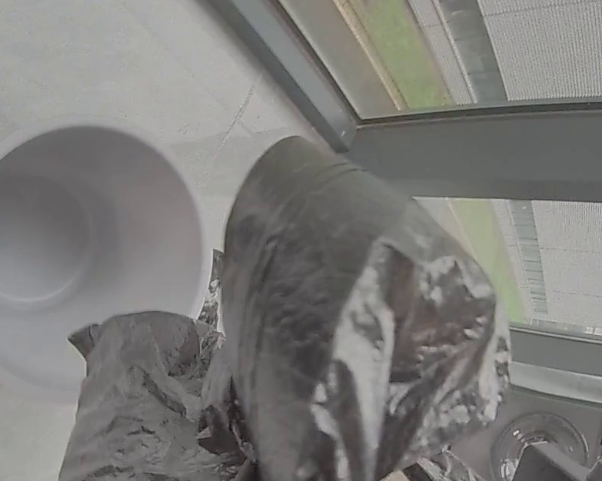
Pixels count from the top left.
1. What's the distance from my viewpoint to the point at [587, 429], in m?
Close to 1.479 m.
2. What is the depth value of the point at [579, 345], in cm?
I'd estimate 156.7 cm.
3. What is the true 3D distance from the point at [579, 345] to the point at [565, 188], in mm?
The distance is about 1410 mm.
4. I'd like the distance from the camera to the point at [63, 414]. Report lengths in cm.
Roughly 48.8 cm from the viewpoint.
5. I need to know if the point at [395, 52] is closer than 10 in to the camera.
No.
